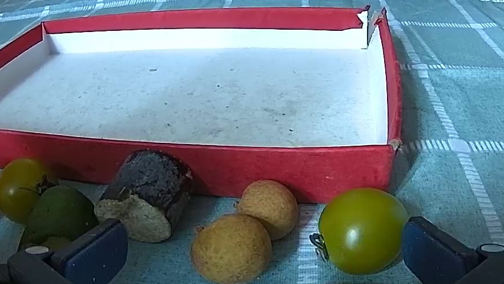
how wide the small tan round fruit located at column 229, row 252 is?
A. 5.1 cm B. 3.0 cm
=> B. 3.0 cm
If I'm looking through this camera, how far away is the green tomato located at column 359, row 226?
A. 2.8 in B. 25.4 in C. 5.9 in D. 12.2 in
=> C. 5.9 in
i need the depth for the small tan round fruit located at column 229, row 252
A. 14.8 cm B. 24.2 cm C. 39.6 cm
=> A. 14.8 cm
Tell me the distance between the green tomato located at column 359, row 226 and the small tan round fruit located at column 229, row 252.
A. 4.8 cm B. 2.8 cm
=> A. 4.8 cm
